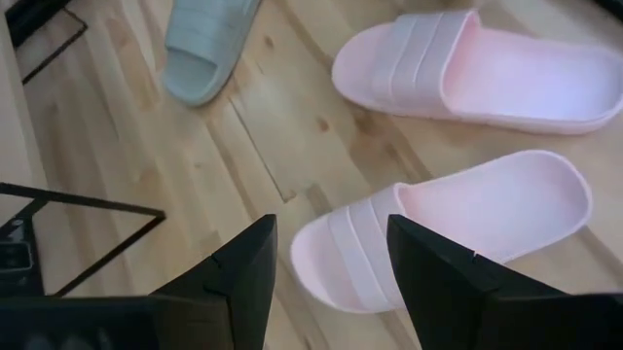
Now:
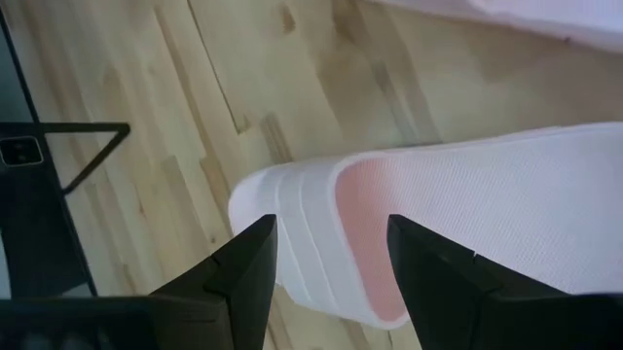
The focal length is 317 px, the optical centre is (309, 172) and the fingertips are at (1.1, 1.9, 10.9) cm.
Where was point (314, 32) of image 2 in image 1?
[344, 130]
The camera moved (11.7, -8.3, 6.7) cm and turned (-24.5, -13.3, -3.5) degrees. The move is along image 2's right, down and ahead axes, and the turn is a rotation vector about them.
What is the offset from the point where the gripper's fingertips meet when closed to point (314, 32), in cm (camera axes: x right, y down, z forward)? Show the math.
In image 1: (344, 130)
Lens distortion: small
Corrected for the turn = (344, 130) rotated by (24.5, 13.3, 3.5) degrees = (445, -30)
Disparity in x = 445 - 314 = 131 px
Pixels from centre = 445 - 309 = 136 px
Depth = (focal length · move right - pixels from centre · move ahead) / disparity = (317 · 11.7 - 136 · 6.7) / 131 = (3708.9 - 911.2) / 131 = 2797.7 / 131 = 21.4 cm
Right of the camera = (x - centre x) · depth / focal length = (314 - 309) · 21.4 / 317 = 0.3 cm
Down from the camera = (y - centre y) · depth / focal length = (32 - 172) · 21.4 / 317 = -9.5 cm
Offset = (right, down, depth) - fingertips = (0.3, -9.5, 21.4) - (1.1, 1.9, 10.9) = (-0.8, -11.4, 10.5) cm
Between the fingers? no
